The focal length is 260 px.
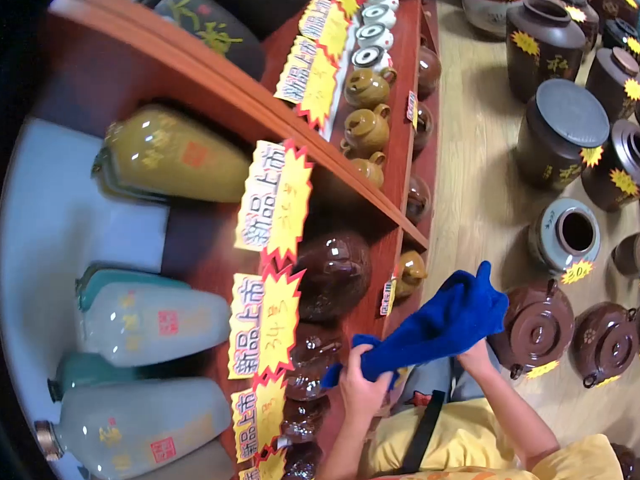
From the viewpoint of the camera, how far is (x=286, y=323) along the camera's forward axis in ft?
1.07

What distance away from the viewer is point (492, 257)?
956mm

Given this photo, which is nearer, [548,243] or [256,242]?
[256,242]

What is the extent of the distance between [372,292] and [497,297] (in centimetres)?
41.1

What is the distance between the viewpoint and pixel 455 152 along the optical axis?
1088mm

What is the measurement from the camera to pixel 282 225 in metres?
0.31

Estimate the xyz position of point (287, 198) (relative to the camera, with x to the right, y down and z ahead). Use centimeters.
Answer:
(-4.0, -4.9, 30.9)

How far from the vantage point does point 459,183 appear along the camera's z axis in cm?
107.5

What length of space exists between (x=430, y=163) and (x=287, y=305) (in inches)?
46.17

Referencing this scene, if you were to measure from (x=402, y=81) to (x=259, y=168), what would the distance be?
2.468ft

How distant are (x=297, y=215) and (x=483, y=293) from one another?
30.4 cm

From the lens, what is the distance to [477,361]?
0.30m

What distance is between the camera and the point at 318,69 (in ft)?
1.03

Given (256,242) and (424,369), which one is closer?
(256,242)

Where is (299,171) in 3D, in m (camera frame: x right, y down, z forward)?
(-0.028, -0.087, 0.323)

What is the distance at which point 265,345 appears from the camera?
293 millimetres

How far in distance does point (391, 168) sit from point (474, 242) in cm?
59.5

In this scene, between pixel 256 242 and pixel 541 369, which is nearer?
pixel 256 242

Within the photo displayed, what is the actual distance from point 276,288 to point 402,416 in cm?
40.1

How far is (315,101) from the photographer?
32.2 centimetres

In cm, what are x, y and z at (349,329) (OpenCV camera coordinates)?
(8.2, 26.2, 72.6)
